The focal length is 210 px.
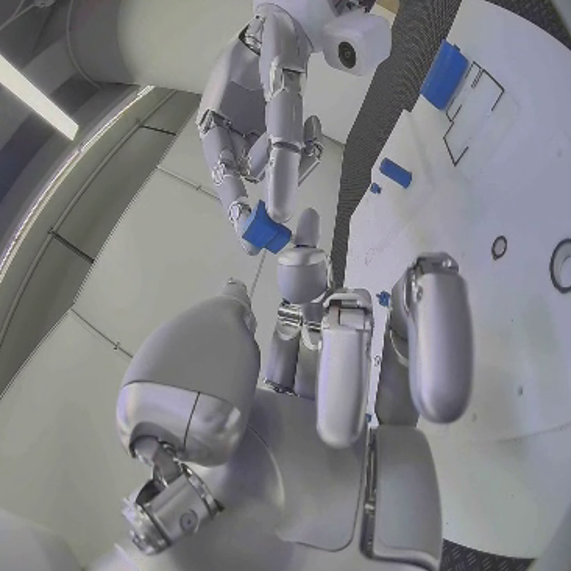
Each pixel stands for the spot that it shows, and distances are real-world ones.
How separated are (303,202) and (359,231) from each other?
95.7 cm

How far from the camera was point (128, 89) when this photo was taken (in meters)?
1.296

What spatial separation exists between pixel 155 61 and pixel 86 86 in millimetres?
1049

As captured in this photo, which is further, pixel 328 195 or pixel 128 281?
pixel 328 195

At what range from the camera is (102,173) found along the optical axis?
140.1 cm

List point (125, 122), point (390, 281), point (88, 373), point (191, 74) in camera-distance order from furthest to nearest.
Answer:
point (125, 122) → point (191, 74) → point (88, 373) → point (390, 281)

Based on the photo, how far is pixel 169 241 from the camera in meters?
1.061

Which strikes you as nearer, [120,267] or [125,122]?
[120,267]

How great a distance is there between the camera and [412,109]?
0.832 feet

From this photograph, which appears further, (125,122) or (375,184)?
(125,122)

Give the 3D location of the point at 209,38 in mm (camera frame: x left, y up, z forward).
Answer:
(406, 1175, 856)

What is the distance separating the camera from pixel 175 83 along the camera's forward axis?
3.708 ft

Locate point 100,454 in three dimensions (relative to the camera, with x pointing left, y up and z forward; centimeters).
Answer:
(90.0, -72.1, 68.6)

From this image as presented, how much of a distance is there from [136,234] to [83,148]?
1.153 metres

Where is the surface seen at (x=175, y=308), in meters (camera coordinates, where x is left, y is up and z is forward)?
(0.562, -0.099, 0.989)

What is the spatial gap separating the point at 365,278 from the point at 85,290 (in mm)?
1372

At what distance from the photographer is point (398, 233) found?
24.4 centimetres

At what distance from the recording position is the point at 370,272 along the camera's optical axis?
0.294 meters

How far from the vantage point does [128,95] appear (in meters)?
1.293

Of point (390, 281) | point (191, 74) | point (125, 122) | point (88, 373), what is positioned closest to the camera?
point (390, 281)

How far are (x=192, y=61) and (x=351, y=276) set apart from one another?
4.851 feet

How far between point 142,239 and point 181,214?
0.261 metres

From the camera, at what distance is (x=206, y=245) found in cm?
110.7
